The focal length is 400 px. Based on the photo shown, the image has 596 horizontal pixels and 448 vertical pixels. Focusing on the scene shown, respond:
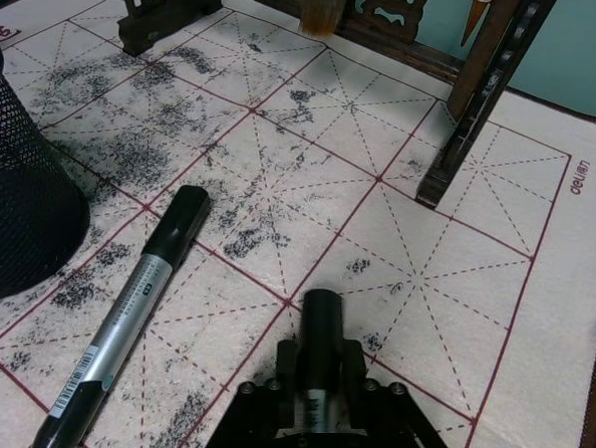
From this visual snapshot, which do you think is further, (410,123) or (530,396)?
(410,123)

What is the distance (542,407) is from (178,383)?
0.16 m

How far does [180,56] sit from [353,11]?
5.78 inches

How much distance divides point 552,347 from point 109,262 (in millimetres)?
226

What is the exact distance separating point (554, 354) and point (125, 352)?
0.20 metres

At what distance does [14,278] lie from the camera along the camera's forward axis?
0.609 feet

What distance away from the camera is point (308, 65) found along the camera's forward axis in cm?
30.6

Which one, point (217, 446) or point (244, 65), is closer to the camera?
point (217, 446)

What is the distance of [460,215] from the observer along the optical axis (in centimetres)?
23.3

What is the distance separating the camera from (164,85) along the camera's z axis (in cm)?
28.6

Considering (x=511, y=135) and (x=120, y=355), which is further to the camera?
(x=511, y=135)

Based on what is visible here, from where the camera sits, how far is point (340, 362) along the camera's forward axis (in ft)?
0.52

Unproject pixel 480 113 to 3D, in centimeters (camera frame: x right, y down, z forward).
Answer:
(9.6, -5.8, 20.7)

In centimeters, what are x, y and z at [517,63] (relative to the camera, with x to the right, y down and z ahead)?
(10.6, -7.8, 19.0)

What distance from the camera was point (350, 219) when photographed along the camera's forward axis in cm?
22.7

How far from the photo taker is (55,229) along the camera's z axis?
19.2cm

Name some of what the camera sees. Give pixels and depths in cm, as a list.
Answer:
- pen holder [22, 198]: 16.8 cm

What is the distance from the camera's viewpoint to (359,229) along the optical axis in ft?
0.73
